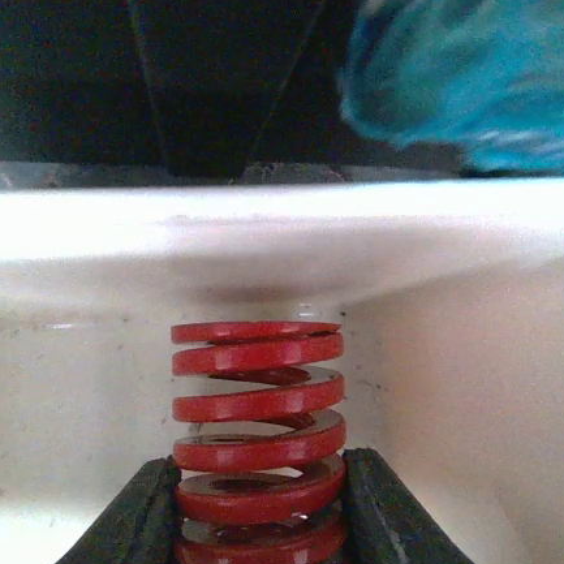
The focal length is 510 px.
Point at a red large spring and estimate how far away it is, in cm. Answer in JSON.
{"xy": [258, 546], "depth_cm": 7.5}
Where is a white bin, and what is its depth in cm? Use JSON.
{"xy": [4, 392], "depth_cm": 10.8}
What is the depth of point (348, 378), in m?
0.12
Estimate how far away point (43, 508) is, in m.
0.11
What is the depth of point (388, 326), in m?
0.12
